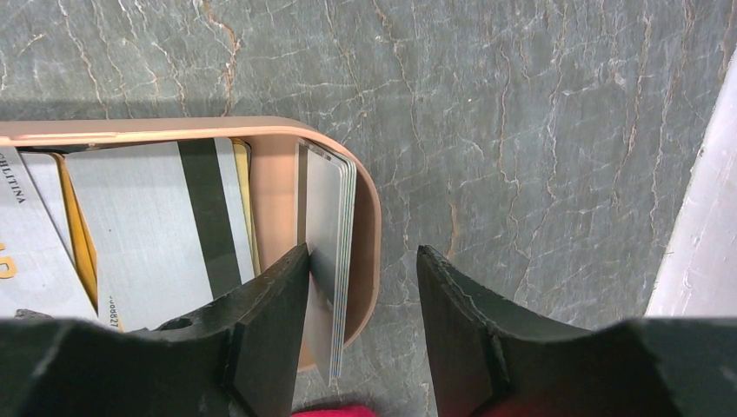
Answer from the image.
Point (238, 21) lies at roughly 0.15 m from the camera.
Point (301, 120) appears at a camera distance of 0.16 m.
Relative to the camera, point (281, 175) sits at a depth of 0.16 m.
In this image, the depth of point (346, 127) is roughly 0.17 m.
